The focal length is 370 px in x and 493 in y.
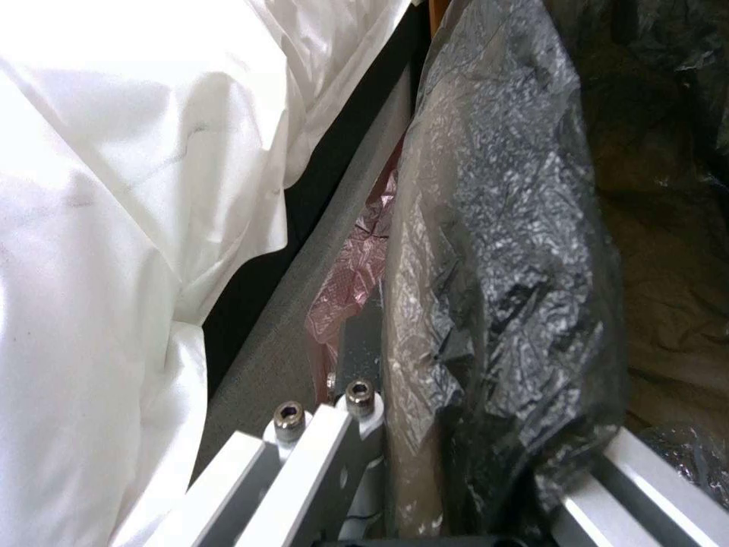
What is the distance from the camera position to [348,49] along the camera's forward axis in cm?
54.6

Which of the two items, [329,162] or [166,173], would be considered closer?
[166,173]

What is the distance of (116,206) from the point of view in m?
0.249

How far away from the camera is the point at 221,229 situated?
319 mm

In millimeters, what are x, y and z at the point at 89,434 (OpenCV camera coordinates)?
(-164, 72, 223)

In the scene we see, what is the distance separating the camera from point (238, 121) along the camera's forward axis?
1.026 feet

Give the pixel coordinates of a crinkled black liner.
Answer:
[524,251]

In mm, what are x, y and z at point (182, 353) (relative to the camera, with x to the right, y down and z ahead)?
(-145, 47, 299)

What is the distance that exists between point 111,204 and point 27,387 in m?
0.095

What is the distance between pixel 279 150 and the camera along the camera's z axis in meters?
0.349

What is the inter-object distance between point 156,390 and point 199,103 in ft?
0.555

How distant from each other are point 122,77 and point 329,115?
0.314m

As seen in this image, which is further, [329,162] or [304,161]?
[329,162]

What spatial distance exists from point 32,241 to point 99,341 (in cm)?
5.5

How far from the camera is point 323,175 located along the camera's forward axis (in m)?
0.586

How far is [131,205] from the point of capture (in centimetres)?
26.4

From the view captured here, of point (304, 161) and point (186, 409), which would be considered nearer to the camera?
point (186, 409)

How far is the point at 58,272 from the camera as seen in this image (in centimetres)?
21.6
